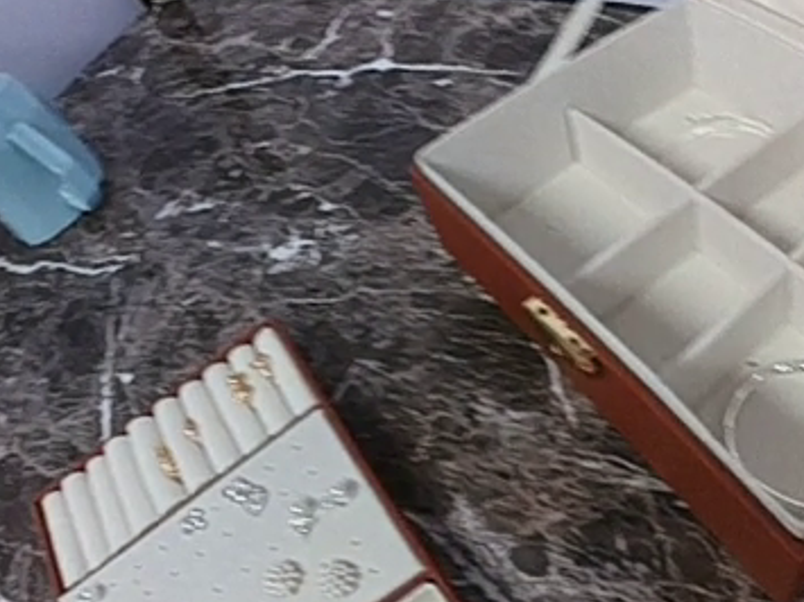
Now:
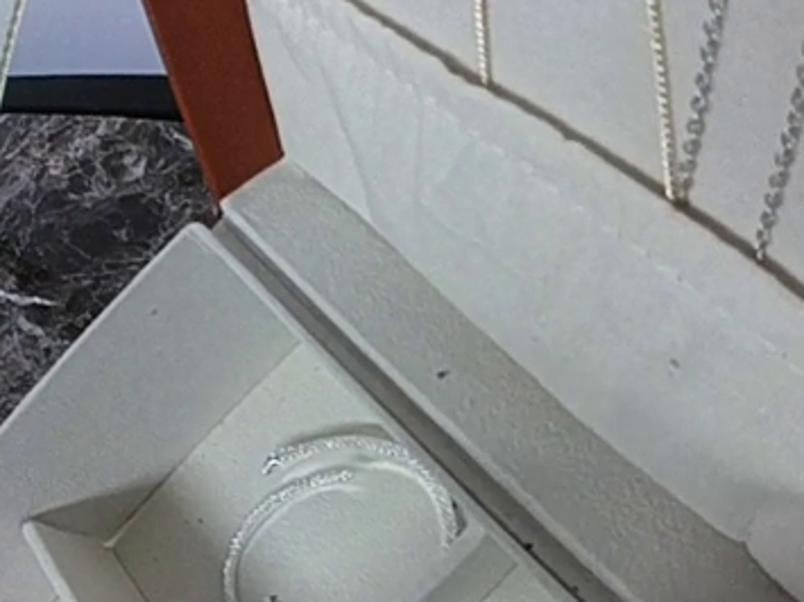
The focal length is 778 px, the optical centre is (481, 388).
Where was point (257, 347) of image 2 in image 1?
[680, 76]
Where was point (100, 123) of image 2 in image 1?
[530, 3]
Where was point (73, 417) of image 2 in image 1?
[617, 61]
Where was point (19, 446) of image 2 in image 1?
[595, 61]
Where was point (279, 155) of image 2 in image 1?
out of view
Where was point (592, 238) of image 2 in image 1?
out of view
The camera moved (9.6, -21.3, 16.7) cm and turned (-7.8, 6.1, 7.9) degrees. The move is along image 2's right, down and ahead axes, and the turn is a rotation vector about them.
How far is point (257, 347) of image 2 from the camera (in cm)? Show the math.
In image 1: (680, 76)
Lens distortion: too large to triangulate
Estimated depth ≈ 19.2 cm
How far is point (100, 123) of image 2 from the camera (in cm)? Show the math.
In image 1: (530, 3)
Lens distortion: too large to triangulate
Estimated depth ≈ 26.9 cm
